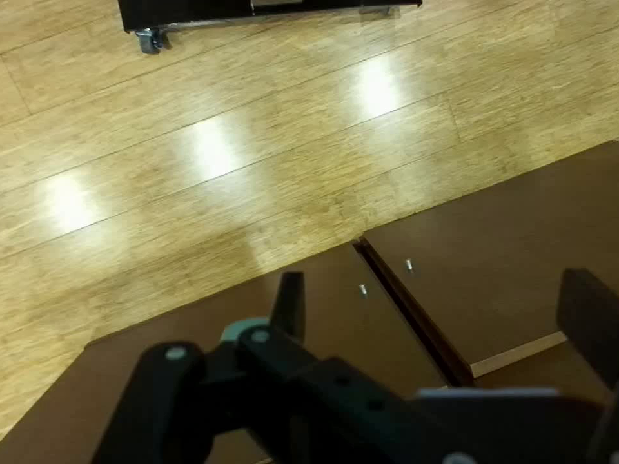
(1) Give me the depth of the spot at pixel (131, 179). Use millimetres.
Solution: About 509 millimetres.
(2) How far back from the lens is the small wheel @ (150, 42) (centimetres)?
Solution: About 44.9 centimetres.
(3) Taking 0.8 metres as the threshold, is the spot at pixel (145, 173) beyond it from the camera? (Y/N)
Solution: N.
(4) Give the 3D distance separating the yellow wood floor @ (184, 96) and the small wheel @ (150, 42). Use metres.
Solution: About 0.061 metres.
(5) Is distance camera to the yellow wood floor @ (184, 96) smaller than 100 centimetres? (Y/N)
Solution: Y.
